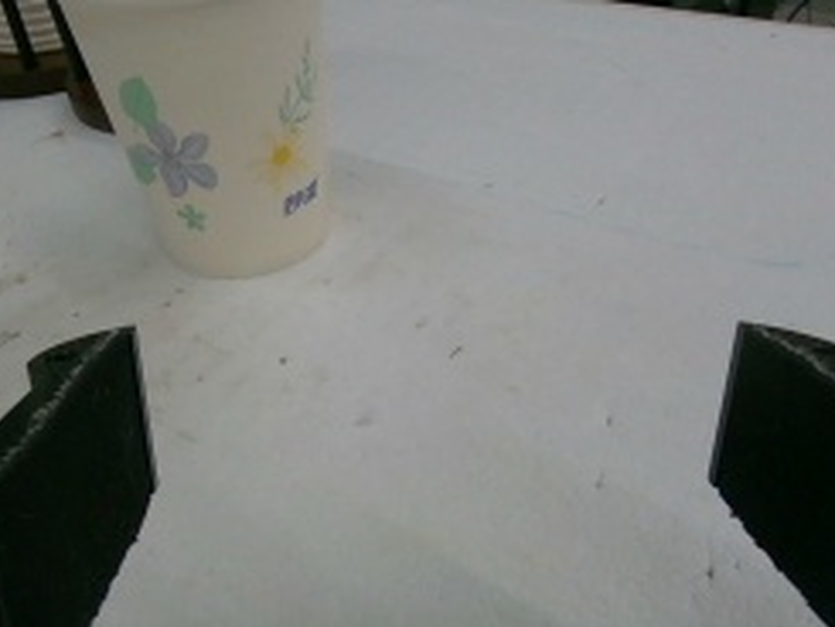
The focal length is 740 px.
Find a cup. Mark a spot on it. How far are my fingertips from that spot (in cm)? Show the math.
Where the fingertips would meet: pixel (432, 451), depth: about 11.2 cm
Cup: pixel (206, 69), depth: about 17.6 cm
Ahead = object depth - fingertip depth = 17.6 - 11.2 = 6.4 cm
Right of the fingertips: about -4.9 cm
Down from the fingertips: about -8.7 cm
Total distance = sqrt(ahead^2 + right^2 + down^2) = sqrt(6.4^2 + (-4.9)^2 + (-8.7)^2) = 11.9 cm
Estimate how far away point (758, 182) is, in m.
0.24
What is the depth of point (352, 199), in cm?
25.2
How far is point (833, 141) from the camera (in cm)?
25.7
